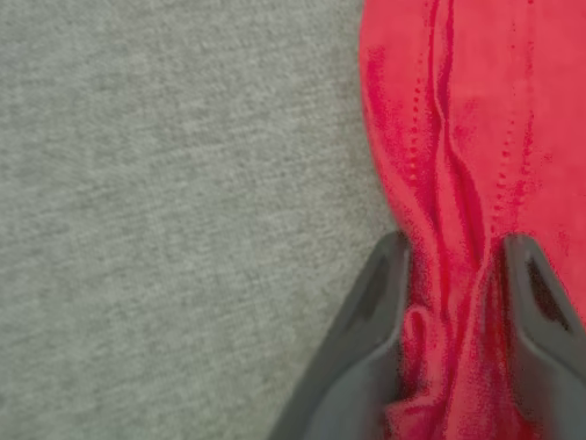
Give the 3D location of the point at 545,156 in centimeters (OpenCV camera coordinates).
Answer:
(4.7, -1.2, 10.0)

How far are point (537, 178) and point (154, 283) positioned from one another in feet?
0.226

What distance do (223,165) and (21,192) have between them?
3.3cm

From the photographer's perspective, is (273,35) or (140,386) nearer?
(140,386)

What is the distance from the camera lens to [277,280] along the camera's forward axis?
0.099 meters

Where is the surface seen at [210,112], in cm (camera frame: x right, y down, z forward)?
(-1.5, -2.0, 11.3)

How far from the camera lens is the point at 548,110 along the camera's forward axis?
10.3 centimetres

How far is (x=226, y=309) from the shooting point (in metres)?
0.098

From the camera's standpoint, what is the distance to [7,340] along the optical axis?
99mm

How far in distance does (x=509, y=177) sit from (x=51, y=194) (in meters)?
0.080

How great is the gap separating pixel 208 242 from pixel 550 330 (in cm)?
5.8

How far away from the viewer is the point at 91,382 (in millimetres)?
95

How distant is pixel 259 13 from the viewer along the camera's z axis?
0.402 ft

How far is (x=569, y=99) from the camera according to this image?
10.4cm

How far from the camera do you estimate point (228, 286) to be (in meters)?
0.099

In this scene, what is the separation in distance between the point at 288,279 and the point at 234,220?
1.4 centimetres

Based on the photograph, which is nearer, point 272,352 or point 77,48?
point 272,352

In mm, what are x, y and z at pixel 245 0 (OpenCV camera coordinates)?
(-9, -46, 124)

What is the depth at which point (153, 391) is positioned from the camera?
0.307ft

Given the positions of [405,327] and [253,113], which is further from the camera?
[253,113]
